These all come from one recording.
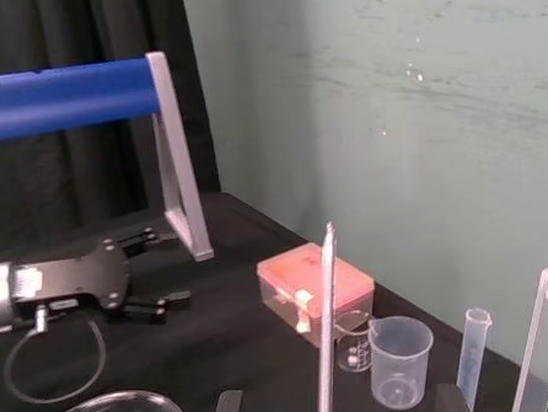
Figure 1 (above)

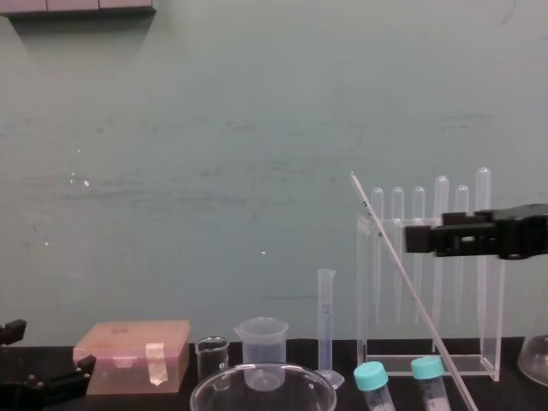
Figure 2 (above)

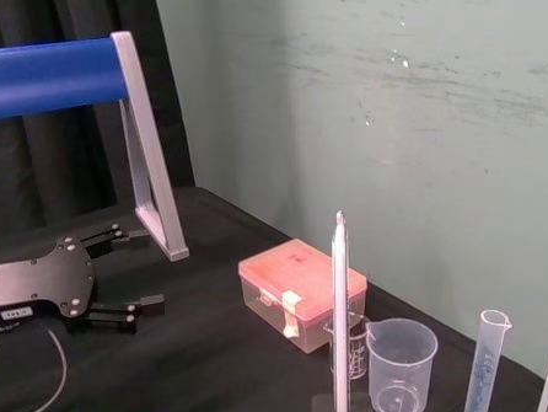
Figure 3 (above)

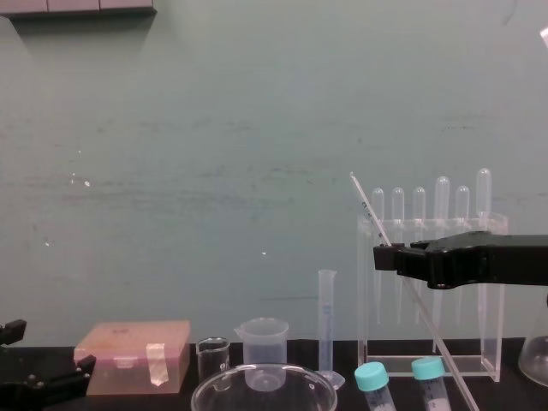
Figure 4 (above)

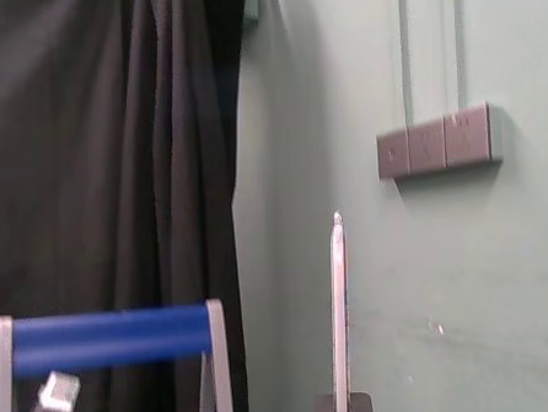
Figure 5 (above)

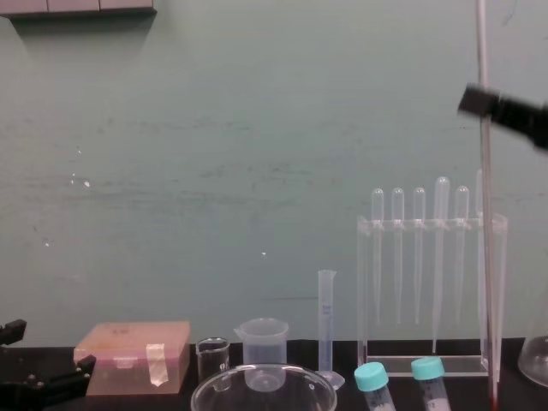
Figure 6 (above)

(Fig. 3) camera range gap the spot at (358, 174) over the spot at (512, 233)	24.9 cm
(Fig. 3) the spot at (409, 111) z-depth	77.9 cm
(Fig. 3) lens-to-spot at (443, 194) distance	77.2 cm
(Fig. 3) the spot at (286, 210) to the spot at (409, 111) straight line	48.6 cm
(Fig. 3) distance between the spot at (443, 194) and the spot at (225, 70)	67.2 cm
